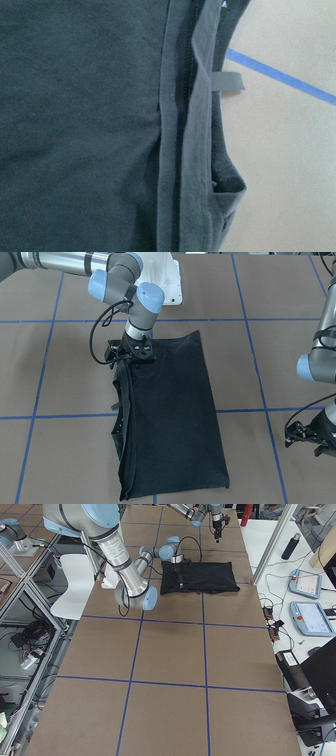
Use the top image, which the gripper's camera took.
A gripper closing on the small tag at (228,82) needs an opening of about 16mm.
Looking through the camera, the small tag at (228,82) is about 204mm away.
